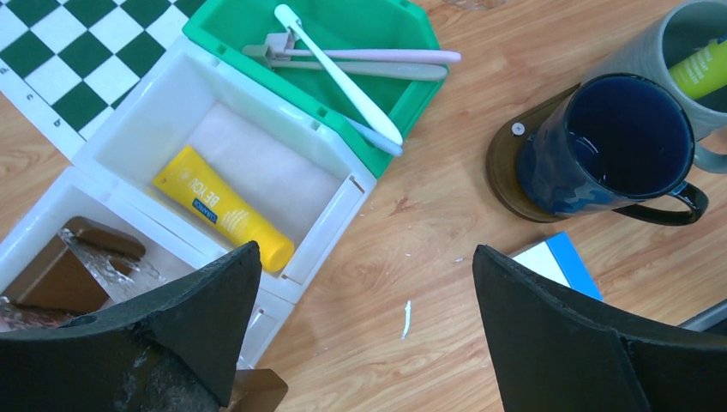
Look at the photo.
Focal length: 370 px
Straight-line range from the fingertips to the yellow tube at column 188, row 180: 22.7cm.
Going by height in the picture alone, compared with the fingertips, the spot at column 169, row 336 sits lower.
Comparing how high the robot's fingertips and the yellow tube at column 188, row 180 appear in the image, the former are lower.
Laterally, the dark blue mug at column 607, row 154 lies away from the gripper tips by 20.1cm right.
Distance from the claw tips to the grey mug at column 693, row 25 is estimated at 31.9cm.
